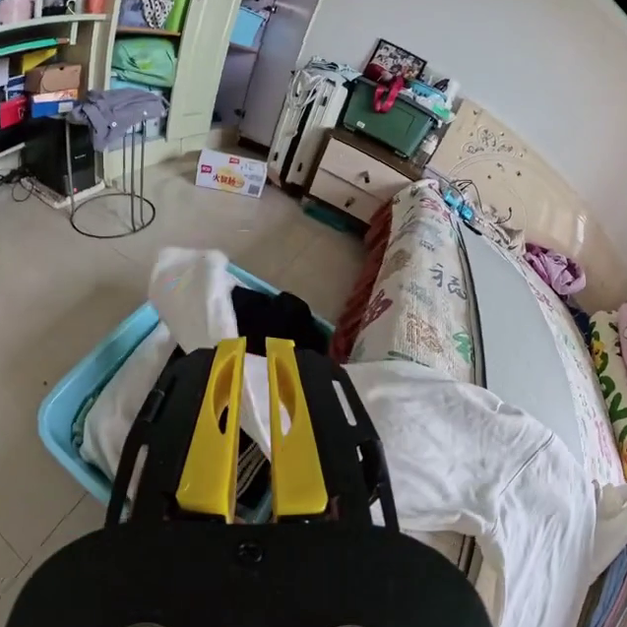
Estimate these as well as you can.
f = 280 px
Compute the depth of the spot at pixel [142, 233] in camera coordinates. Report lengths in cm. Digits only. 102.1
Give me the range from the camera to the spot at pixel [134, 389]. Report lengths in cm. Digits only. 40.3
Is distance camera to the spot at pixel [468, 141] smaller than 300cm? yes
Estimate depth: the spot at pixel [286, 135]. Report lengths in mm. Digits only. 1497
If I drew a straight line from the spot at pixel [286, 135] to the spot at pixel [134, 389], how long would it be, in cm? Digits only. 165.1
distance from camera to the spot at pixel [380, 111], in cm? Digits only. 138.9
